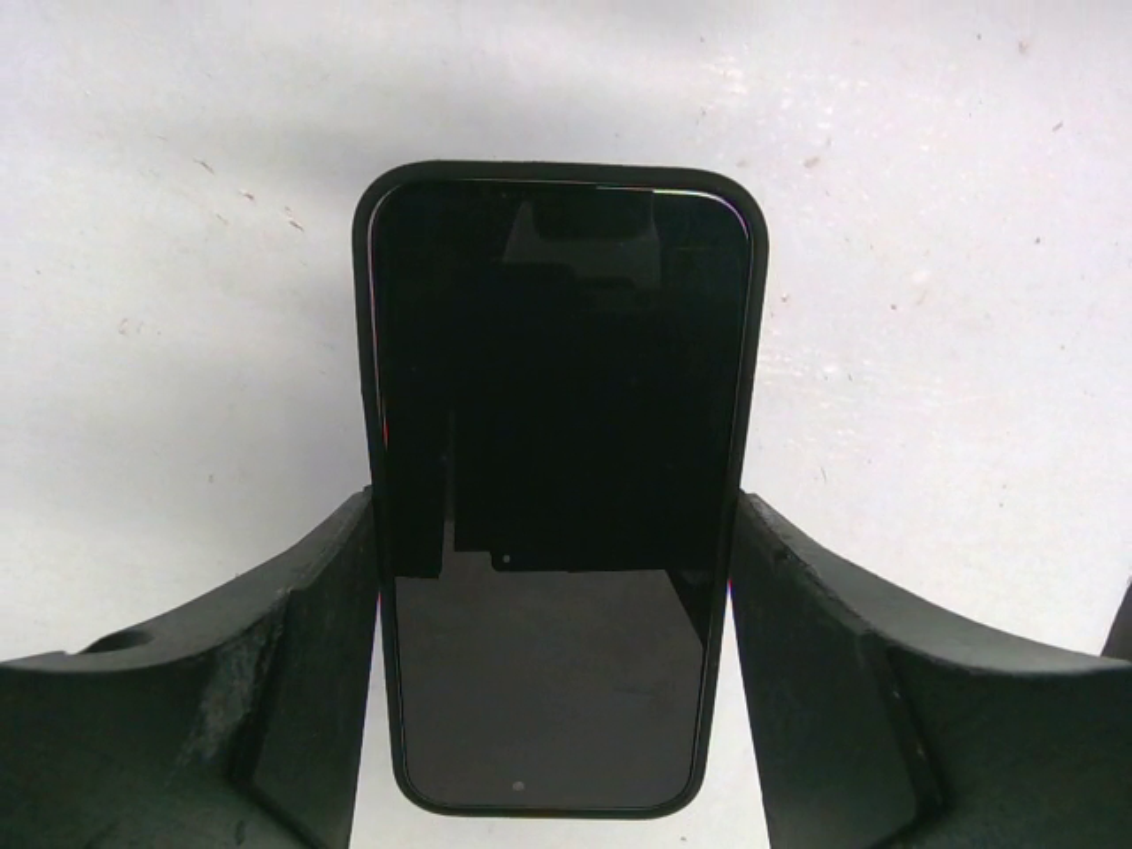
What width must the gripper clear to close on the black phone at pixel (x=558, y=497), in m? 0.074 metres or so.
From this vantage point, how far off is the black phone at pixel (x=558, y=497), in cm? 13.9 centimetres, roughly.
